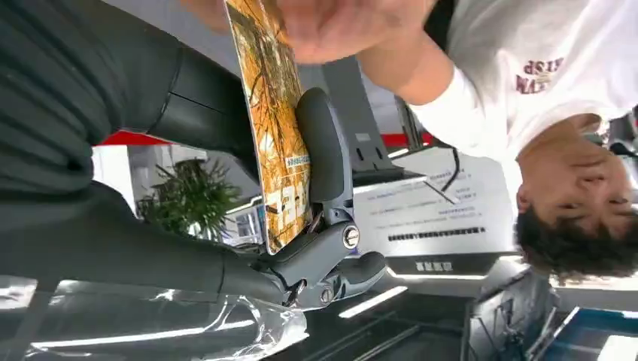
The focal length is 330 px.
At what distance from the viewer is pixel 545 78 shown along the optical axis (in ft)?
1.985

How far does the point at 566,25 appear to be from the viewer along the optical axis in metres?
0.560

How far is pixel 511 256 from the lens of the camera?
13.962 ft

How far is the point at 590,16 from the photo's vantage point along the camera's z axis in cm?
56.4

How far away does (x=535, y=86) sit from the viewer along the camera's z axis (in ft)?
2.012

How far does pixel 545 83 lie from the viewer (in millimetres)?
609
